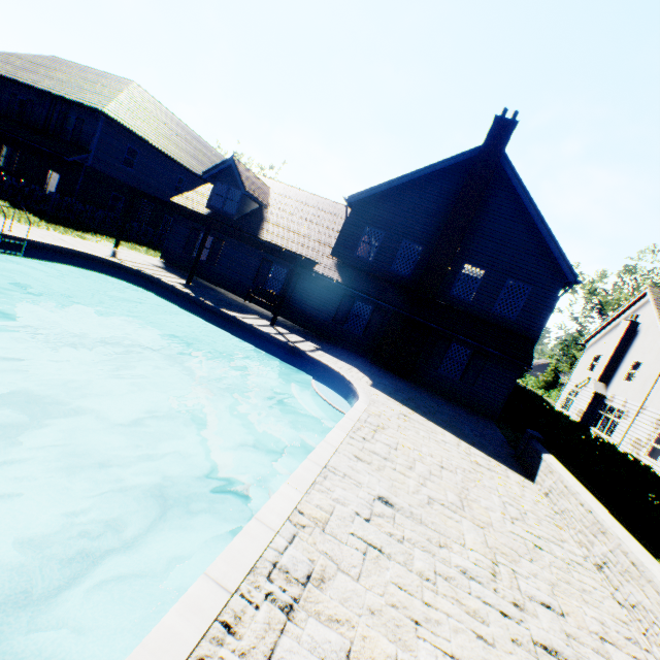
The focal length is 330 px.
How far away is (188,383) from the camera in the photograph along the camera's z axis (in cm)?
1170

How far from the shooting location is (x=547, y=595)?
4438 millimetres

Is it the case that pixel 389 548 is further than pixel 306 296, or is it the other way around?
pixel 306 296

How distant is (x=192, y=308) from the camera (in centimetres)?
1348

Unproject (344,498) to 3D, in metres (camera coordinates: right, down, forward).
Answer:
(0.21, 2.37, 4.63)

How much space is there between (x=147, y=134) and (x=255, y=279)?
53.5ft

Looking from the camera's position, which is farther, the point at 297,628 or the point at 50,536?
the point at 50,536

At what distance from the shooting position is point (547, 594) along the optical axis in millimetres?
4457

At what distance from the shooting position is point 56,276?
1252 cm

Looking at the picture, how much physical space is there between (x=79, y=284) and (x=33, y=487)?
1014 cm

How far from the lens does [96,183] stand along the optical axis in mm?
22391

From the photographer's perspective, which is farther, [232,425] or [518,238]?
[518,238]

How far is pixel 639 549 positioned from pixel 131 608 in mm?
7553

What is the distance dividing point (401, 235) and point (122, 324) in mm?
13323

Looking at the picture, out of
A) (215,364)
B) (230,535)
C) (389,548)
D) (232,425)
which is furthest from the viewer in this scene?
(215,364)

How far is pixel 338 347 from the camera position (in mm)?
16484

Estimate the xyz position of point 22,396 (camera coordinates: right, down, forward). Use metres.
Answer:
(-7.11, 1.54, 7.62)

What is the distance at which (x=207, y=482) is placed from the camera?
7137 millimetres

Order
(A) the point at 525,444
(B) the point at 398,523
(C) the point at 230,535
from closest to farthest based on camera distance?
(B) the point at 398,523 < (C) the point at 230,535 < (A) the point at 525,444

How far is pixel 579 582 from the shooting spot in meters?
5.08

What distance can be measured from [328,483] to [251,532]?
5.51 ft

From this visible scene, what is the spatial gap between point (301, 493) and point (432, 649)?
198cm

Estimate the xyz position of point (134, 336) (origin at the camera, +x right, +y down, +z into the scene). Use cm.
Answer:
(-811, 28, 1369)
